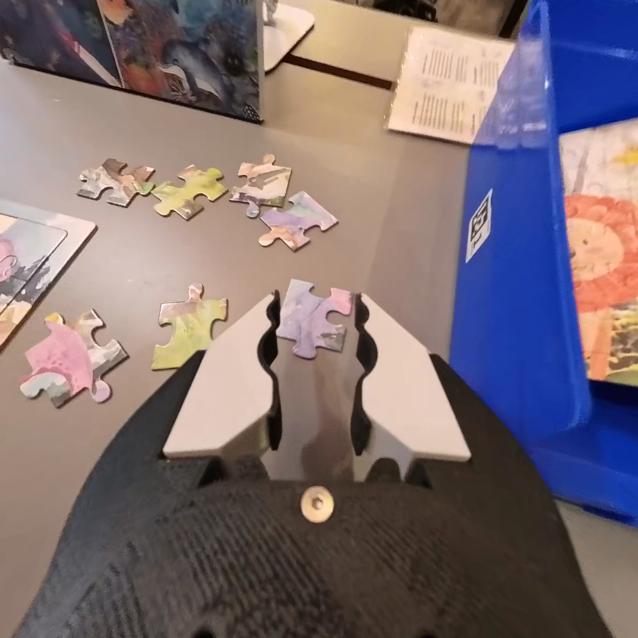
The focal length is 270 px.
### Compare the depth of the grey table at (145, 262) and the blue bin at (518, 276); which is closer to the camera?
The blue bin.

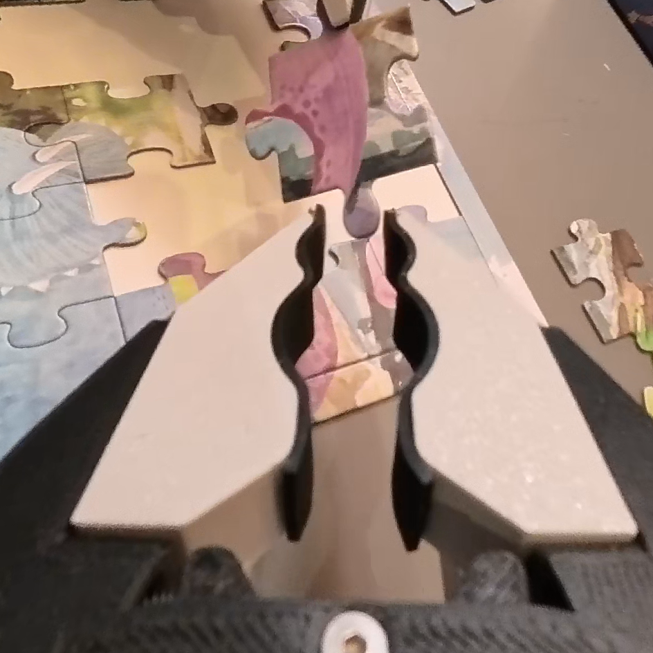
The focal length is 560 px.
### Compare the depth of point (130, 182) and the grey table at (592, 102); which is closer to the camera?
Point (130, 182).

